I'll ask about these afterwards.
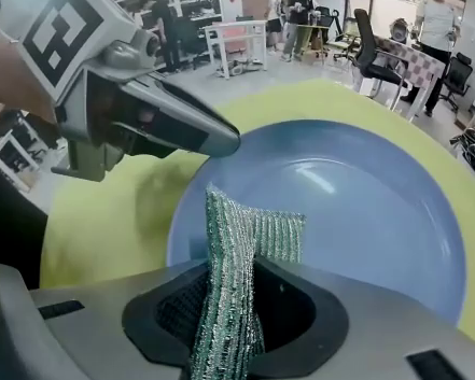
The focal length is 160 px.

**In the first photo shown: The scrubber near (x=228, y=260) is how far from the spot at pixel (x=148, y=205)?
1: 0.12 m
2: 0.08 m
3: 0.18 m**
1

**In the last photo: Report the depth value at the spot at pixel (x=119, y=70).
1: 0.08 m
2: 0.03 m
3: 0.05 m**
1

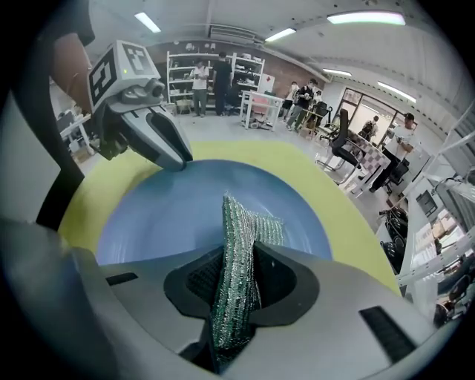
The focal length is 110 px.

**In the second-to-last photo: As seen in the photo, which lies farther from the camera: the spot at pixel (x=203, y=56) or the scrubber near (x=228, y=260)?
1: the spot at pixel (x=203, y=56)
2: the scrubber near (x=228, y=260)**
1

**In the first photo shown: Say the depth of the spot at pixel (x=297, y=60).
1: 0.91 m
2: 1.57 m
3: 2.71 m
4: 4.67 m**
3

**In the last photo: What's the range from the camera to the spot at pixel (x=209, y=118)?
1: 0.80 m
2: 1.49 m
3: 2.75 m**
3

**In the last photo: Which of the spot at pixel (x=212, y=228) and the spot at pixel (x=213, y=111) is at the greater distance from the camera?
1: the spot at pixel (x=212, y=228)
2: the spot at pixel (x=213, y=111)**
2

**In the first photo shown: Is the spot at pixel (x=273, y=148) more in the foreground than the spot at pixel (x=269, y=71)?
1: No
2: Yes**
2

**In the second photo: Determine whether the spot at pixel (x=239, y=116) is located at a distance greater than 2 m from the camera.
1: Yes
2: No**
1

